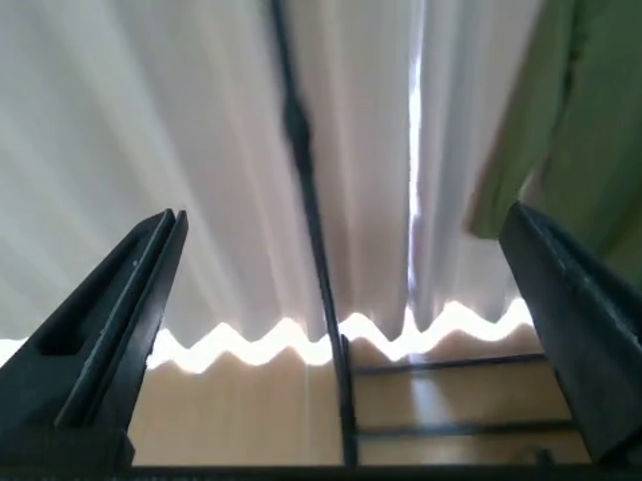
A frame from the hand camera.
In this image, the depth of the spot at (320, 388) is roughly 112.9 centimetres.
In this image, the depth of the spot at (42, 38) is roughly 60.5 centimetres.
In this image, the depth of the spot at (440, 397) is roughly 106.9 centimetres.
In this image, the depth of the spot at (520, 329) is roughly 114.3 centimetres.
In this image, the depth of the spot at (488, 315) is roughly 113.7 centimetres.
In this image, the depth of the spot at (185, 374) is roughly 120.9 centimetres.
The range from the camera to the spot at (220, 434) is 109.6 centimetres.
